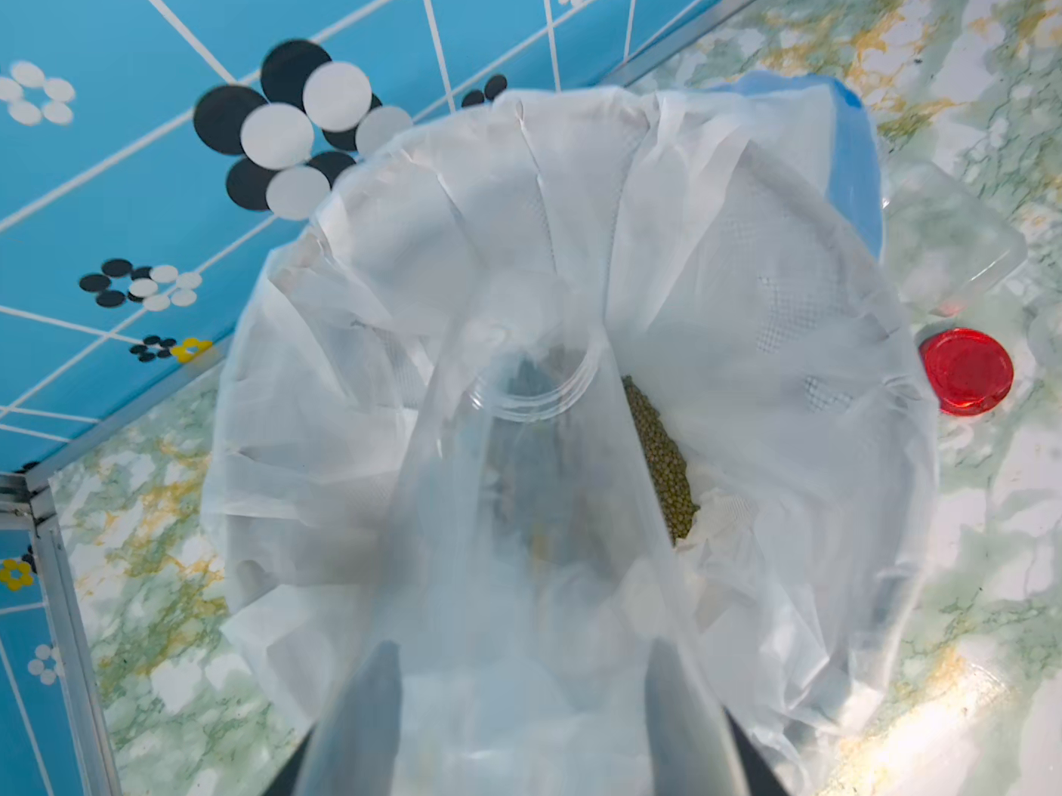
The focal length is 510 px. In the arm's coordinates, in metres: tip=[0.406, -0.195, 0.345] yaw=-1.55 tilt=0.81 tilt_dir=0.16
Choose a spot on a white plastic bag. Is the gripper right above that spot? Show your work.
White plastic bag: pixel (659, 199)
Where the gripper would land: (575, 589)
Offset right in the image ≈ 0.050 m
Offset up in the image ≈ 0.156 m
Image right, in the arm's axes = (cos(yaw), sin(yaw)) = (cos(-1.55), sin(-1.55)) = (0.021, -1.000)
Image up, in the arm's axes = (-sin(yaw), cos(yaw)) = (1.000, 0.021)
Move = offset right * image right + offset up * image up = 0.050 * (0.021, -1.000) + 0.156 * (1.000, 0.021) = (0.157, -0.047) m
New position = tip + move = (0.406, -0.195) + (0.157, -0.047) = (0.563, -0.242) m
Distance to move = sqrt(0.157^2 + (-0.047)^2) = 0.164 m
Lined up (within 0.02 m)? 0.164 >= 0.02, so no
